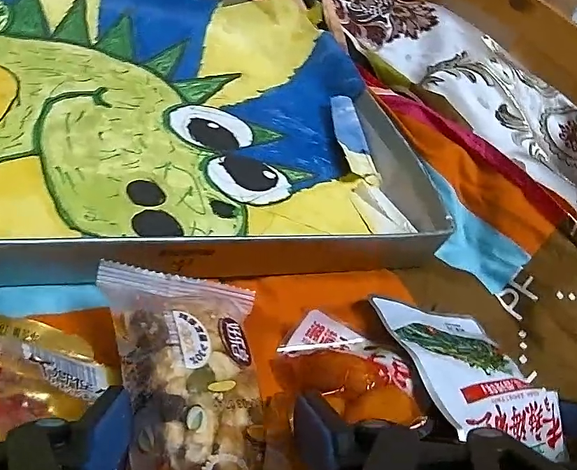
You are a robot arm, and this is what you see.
Query: Would the point at (461, 77) be farther from the viewpoint than the point at (77, 449)? (Y/N)
Result: Y
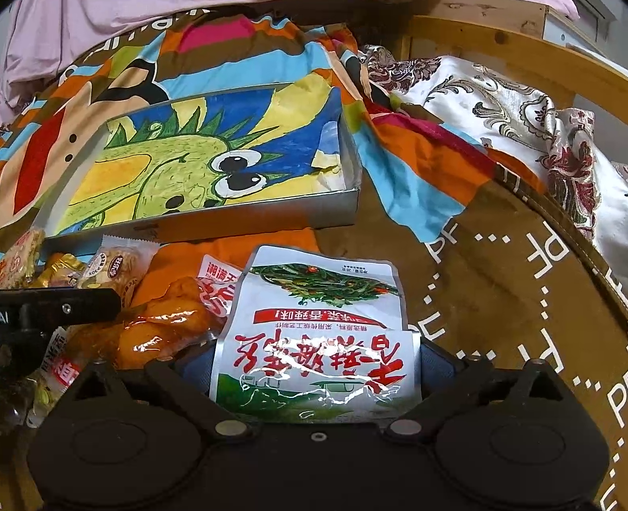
Query: Would the point at (343, 350) be farther from the viewpoint than the point at (300, 472)? (Y/N)
Result: Y
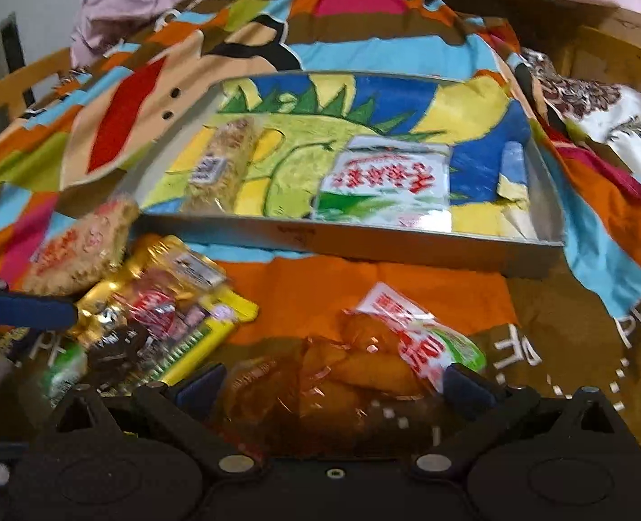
Query: Would the point at (255, 34) be farther from the viewpoint than the point at (208, 308)? (Y/N)
Result: Y
